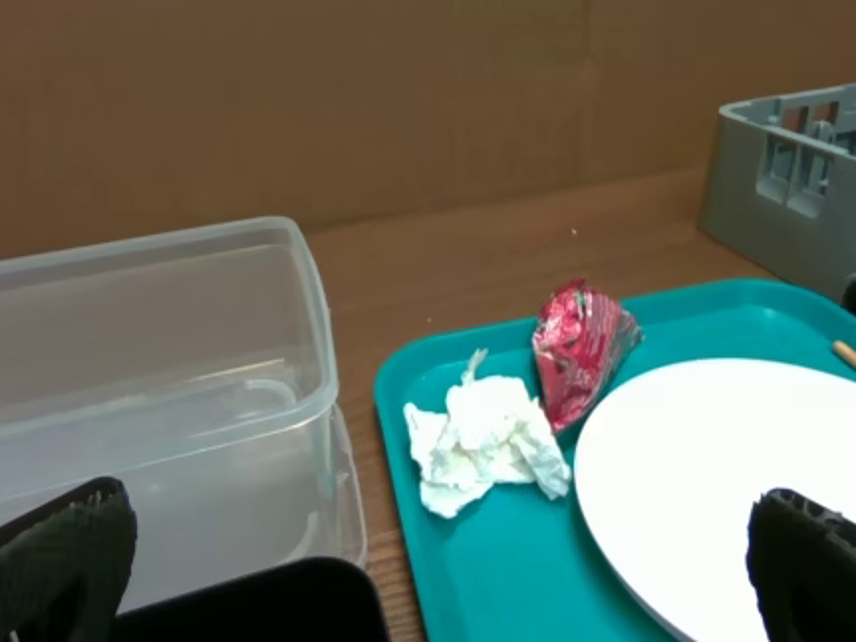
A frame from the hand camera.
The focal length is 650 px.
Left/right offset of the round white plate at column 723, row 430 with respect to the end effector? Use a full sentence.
Measured left/right from the fingertips, the round white plate sits 14.5 cm to the right.
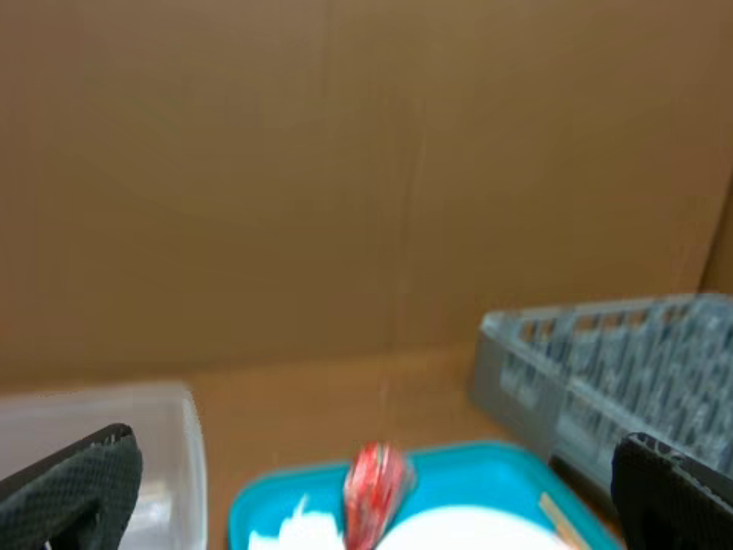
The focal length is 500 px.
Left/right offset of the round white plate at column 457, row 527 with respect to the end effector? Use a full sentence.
Measured left/right from the fingertips, the round white plate sits 6.5 cm to the right.
